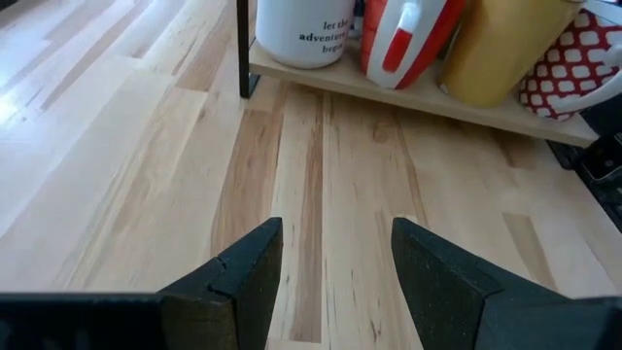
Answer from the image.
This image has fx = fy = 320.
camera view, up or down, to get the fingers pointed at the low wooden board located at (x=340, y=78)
Up
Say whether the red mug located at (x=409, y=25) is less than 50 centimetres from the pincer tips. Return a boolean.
True
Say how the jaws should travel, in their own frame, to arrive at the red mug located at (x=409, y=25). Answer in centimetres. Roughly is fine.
7 centimetres right, 9 centimetres up, 19 centimetres forward
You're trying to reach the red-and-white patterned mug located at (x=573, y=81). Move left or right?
Right
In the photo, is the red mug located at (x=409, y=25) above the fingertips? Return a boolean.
True
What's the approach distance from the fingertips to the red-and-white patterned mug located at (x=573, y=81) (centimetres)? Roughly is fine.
~24 centimetres
